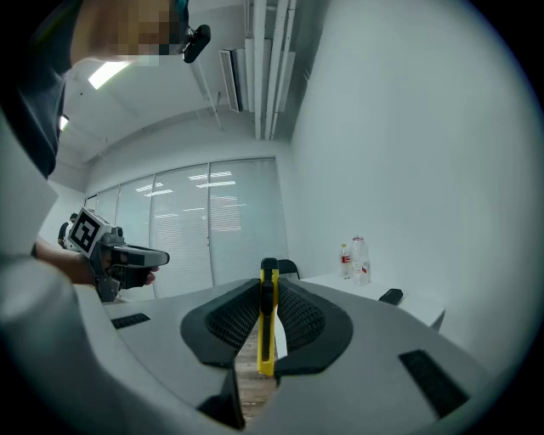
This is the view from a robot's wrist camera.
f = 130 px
Q1. Say the depth of the point at 297,227.
A1. 1.86 meters

Q2. So which is further, the point at 352,208 or the point at 244,232?
A2. the point at 244,232

Q3. If I'm looking through this camera, how far away is the point at 193,156?
A3. 1.98 meters

Q4. Identify the one closer to the camera: the point at 176,149 or the point at 330,174.
A4. the point at 330,174

Q5. Can you tell how far the point at 229,243 is from the camera?
A5. 1.77 meters

Q6. What is the direct line distance between the point at 176,149 and the point at 244,232?
A6. 2.09 meters

